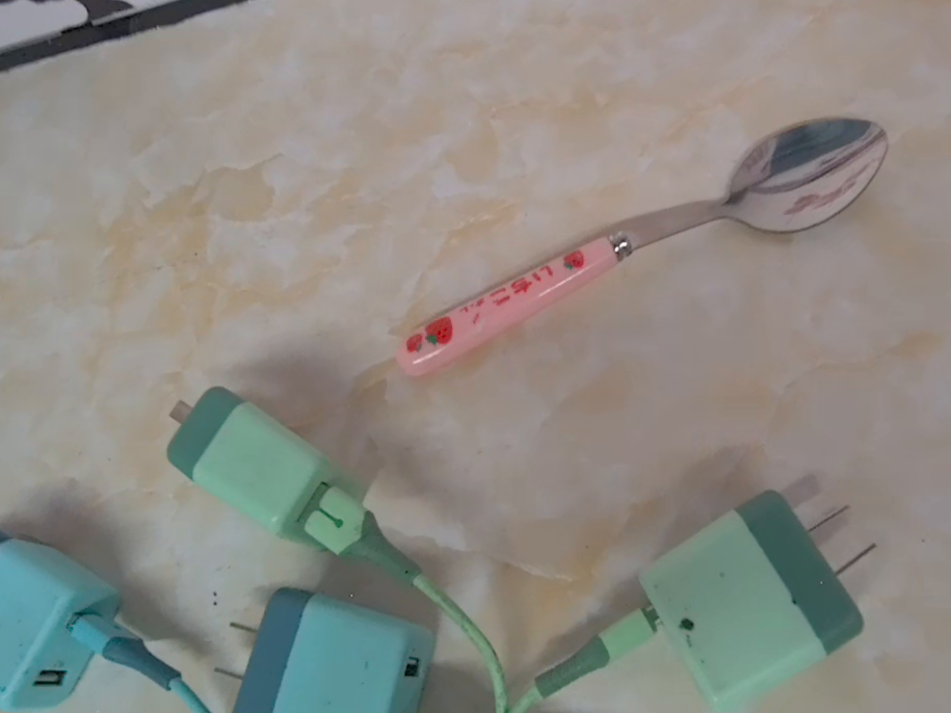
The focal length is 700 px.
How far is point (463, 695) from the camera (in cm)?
21.4
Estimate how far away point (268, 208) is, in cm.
28.6
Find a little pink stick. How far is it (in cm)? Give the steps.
Location: (457, 331)
Opposite edges: (401, 364), (611, 244)
Span in pixels = sqrt((611 - 401)^2 + (364 - 244)^2) = 242 px
True span: about 8.1 cm
Depth = focal length * true span / span in pixels = 700 * 8.1 / 242 = 23.4 cm
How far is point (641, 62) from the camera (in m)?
0.28
